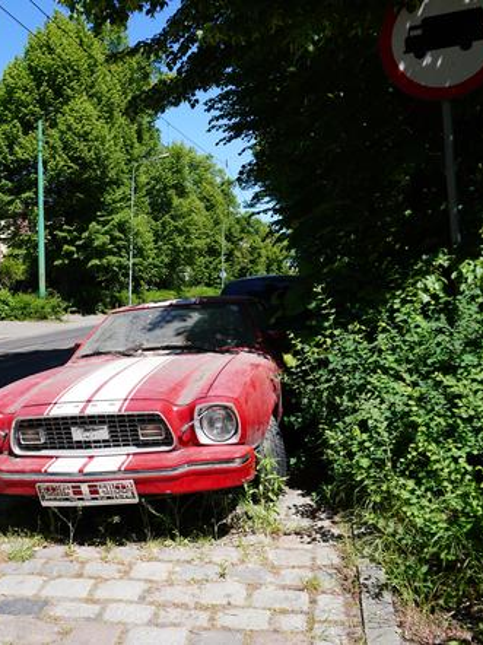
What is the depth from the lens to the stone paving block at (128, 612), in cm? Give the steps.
Opposite edges: (104, 612), (153, 614)
Physical span across the view ≈ 23.2 cm
Span in pixels = √((153 - 104)² + (614 - 612)²) = 49 px
Focal length ≈ 610 px
Depth = focal length × physical span / span in pixels = 610 × 23.2 / 49 = 288.8 cm
